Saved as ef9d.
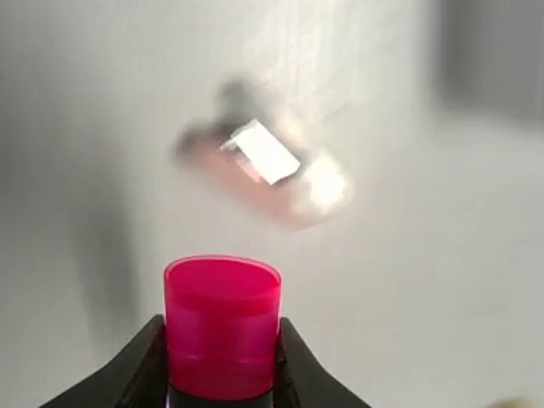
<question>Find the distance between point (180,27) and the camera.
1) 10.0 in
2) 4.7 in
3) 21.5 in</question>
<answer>1)</answer>
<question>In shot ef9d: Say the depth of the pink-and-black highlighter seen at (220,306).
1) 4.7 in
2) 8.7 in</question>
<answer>1)</answer>
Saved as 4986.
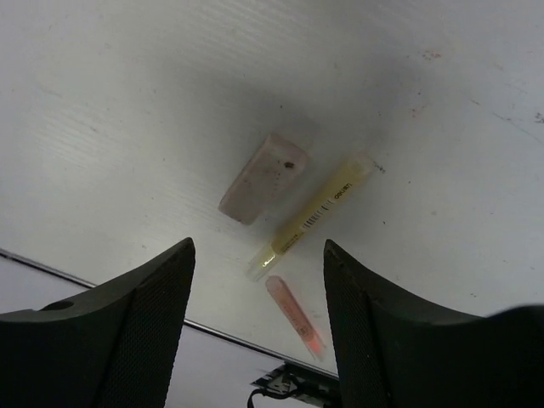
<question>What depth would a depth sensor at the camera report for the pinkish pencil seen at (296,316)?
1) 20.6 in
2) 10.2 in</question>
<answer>2)</answer>
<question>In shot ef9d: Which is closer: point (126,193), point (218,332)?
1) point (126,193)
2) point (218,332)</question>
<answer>2)</answer>
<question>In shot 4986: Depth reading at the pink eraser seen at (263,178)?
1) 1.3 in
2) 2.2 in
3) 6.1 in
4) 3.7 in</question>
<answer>3)</answer>
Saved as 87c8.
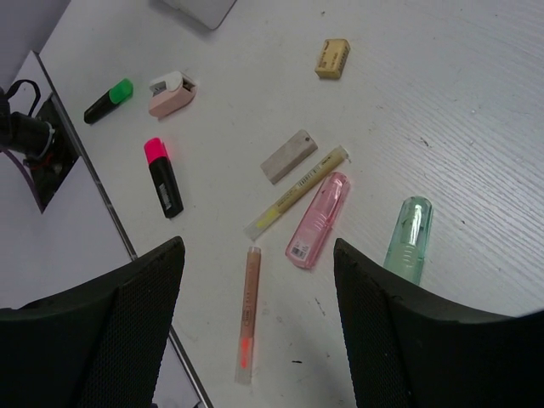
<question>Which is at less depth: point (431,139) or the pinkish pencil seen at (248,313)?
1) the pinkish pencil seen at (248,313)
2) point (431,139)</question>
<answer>2)</answer>
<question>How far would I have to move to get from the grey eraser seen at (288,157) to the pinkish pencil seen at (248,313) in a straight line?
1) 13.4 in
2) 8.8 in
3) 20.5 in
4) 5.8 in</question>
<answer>4)</answer>
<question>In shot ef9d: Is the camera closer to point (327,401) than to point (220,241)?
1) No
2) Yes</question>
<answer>2)</answer>
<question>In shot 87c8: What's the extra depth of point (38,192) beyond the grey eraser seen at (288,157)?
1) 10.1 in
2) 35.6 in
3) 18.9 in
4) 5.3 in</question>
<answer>1)</answer>
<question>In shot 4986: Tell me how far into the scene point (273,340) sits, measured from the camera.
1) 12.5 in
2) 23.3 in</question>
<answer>1)</answer>
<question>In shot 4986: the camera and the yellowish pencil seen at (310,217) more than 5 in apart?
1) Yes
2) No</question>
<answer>1)</answer>
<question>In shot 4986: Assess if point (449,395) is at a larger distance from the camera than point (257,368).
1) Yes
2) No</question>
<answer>2)</answer>
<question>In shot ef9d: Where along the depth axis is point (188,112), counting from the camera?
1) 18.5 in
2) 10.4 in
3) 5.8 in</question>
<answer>2)</answer>
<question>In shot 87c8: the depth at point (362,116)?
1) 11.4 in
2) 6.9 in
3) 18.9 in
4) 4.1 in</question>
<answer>1)</answer>
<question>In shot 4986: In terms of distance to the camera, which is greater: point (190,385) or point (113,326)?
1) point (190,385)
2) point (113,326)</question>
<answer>1)</answer>
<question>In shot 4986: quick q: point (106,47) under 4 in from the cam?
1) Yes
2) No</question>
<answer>2)</answer>
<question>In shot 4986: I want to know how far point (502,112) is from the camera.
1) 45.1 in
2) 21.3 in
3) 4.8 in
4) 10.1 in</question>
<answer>3)</answer>
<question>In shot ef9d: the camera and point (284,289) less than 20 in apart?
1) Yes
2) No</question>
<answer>1)</answer>
